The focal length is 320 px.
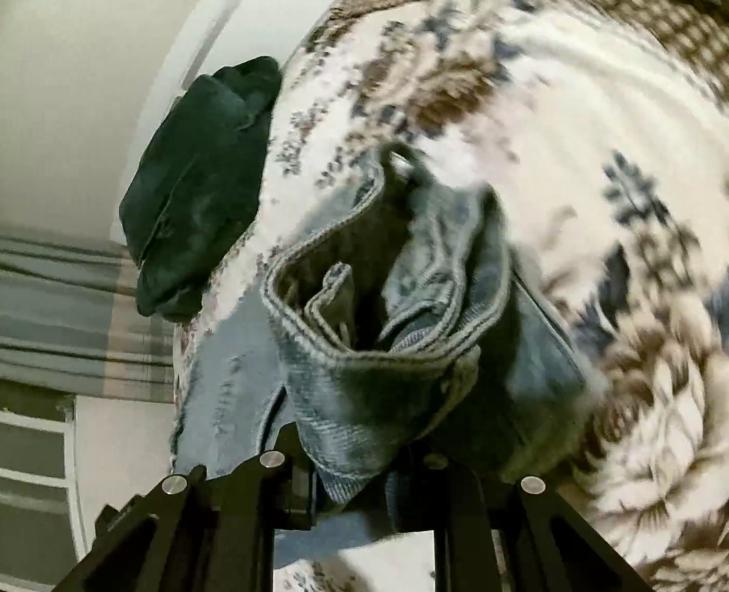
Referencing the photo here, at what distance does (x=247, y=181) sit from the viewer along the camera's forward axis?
2.695 feet

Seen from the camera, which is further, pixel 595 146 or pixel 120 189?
pixel 120 189

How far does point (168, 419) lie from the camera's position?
4.397 ft

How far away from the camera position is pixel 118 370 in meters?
1.193

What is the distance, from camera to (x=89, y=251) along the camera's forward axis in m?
1.393

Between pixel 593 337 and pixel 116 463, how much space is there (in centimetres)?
171.5

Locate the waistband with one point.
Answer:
(381, 347)

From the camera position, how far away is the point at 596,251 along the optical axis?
219 mm

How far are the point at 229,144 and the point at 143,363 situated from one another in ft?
3.735

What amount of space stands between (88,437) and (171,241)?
1058 millimetres

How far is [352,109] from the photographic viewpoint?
21.71 inches

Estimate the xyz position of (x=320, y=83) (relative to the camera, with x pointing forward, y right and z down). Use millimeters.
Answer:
(707, -107, -557)

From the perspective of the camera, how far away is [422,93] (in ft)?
1.354

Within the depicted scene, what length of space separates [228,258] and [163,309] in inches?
16.15

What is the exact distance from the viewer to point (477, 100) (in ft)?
1.097

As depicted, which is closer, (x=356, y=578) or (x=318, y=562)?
(x=356, y=578)

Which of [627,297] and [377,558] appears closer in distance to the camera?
[627,297]

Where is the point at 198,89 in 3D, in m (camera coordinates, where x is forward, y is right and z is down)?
(0.937, -0.621, -0.810)

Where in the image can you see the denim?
[229, 389]
